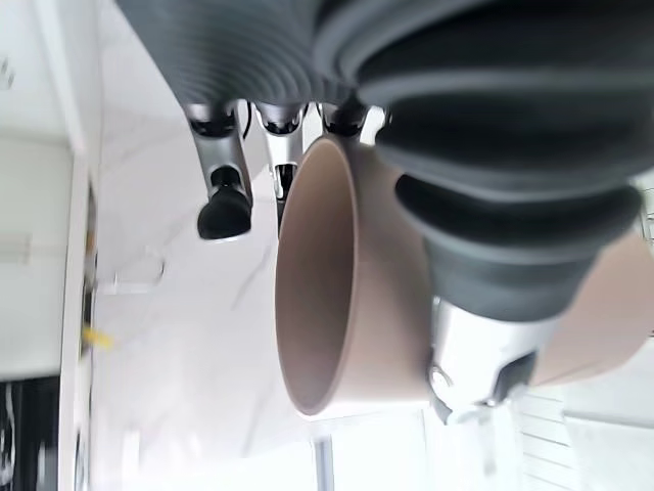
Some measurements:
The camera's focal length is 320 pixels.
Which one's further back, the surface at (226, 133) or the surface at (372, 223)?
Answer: surface at (226, 133)
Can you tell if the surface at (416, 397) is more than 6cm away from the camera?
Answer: yes
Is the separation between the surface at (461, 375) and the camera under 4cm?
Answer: no
